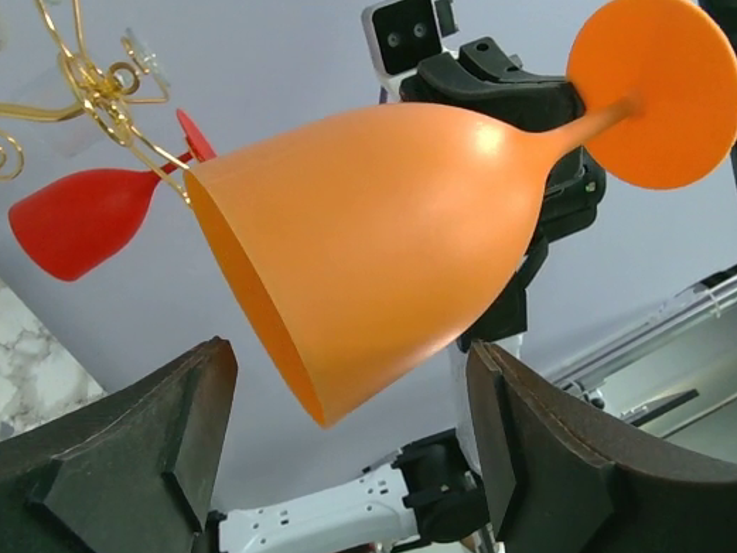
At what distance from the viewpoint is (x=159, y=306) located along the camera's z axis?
0.772 m

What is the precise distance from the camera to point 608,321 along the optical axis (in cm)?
87.7

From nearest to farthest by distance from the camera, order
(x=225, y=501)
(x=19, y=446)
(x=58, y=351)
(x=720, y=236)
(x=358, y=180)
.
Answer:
1. (x=19, y=446)
2. (x=358, y=180)
3. (x=58, y=351)
4. (x=720, y=236)
5. (x=225, y=501)

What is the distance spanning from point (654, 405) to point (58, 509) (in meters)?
0.825

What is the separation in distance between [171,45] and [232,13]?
0.081 meters

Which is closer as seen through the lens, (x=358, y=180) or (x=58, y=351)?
(x=358, y=180)

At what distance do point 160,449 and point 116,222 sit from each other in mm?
433

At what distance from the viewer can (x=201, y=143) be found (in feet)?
1.623

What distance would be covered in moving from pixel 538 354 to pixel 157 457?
85.5 centimetres

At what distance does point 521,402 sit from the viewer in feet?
0.322

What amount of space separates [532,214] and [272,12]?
1.890 feet

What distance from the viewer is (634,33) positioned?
20.0 centimetres

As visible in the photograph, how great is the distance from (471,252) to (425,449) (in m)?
0.475

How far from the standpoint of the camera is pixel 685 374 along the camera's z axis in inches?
119.51

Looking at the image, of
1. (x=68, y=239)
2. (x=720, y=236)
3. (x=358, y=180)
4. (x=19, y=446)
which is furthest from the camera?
(x=720, y=236)

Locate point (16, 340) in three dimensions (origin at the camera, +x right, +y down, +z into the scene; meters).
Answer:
(-0.422, 0.076, 0.661)

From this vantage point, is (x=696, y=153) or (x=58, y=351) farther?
(x=58, y=351)

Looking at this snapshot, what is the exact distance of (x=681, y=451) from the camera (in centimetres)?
7.5

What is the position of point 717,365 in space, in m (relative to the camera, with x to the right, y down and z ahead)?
(1.921, 0.490, 2.994)

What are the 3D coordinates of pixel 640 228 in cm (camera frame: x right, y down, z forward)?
(40.3, -7.1, 81.6)

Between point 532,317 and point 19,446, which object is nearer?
point 19,446

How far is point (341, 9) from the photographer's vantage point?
655 mm

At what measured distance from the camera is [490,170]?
0.535 ft
